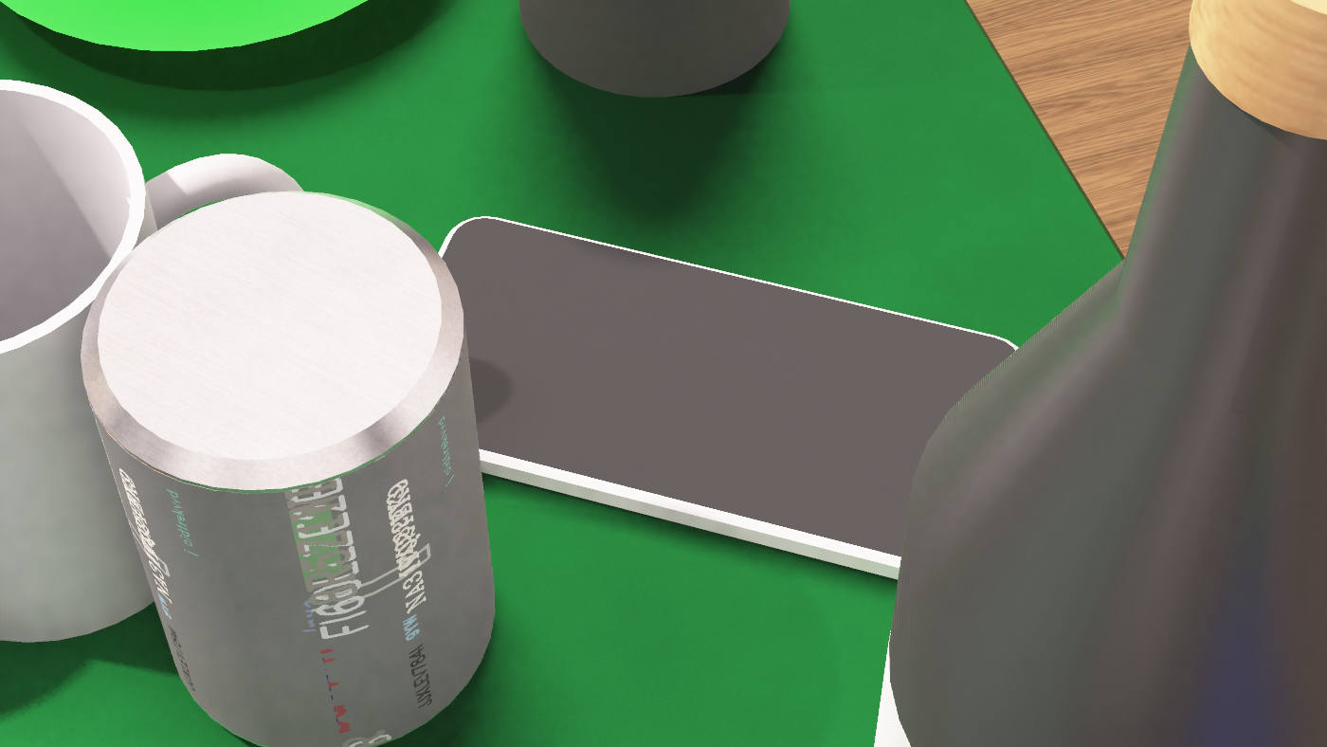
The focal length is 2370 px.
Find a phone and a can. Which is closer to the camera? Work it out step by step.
Phone: pixel (703, 391), depth ≈ 57.4 cm
Can: pixel (299, 464), depth ≈ 43.9 cm
Comparison: 43.9 < 57.4
Closer: can
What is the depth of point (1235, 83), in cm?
25.0
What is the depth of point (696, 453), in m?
0.563
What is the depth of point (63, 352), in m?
0.472
